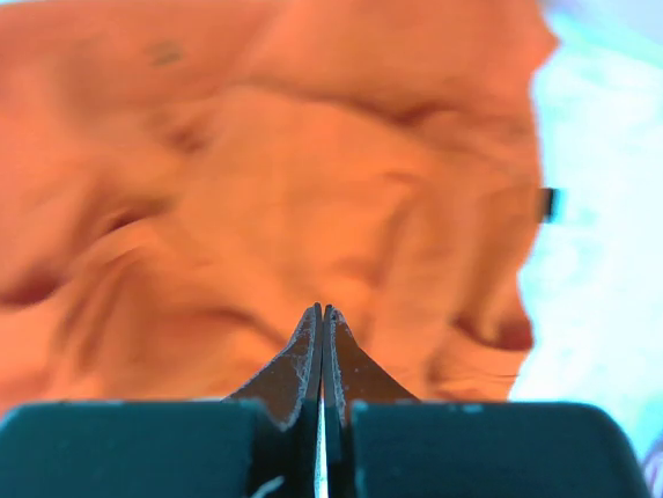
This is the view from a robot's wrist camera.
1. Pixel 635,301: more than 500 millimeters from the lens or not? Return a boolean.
False
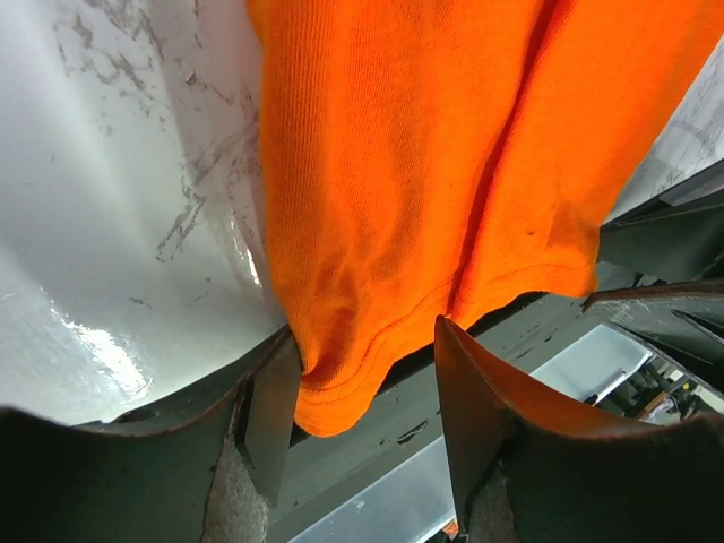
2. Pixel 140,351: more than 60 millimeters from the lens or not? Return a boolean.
True
